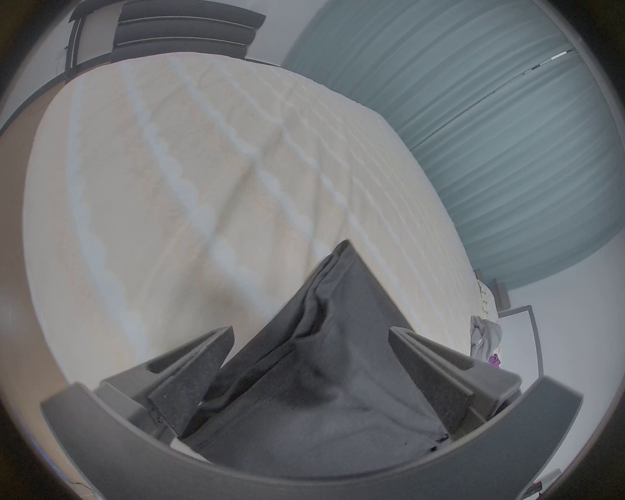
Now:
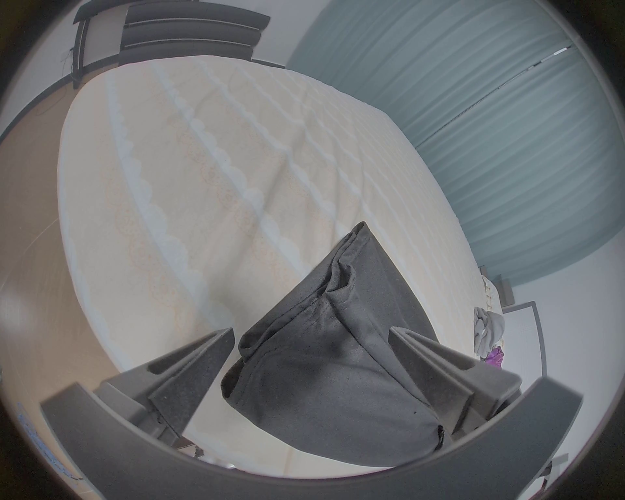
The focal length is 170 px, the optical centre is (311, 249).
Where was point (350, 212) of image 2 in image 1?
[333, 227]
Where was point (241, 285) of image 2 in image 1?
[185, 331]
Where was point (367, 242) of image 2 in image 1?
[351, 265]
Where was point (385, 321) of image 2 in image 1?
[372, 352]
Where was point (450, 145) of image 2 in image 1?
[446, 148]
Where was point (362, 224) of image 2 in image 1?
[346, 242]
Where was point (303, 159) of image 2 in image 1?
[277, 164]
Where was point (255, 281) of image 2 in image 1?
[202, 325]
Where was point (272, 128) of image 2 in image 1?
[242, 129]
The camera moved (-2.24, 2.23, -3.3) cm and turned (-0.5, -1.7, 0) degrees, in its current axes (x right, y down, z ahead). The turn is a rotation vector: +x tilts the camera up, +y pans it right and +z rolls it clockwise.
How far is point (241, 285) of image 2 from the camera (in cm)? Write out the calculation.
In image 1: (185, 331)
Lens distortion: too large to triangulate
Depth ≈ 11.7 cm
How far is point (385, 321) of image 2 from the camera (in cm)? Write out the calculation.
In image 1: (372, 352)
Lens distortion: too large to triangulate
Depth ≈ 18.0 cm
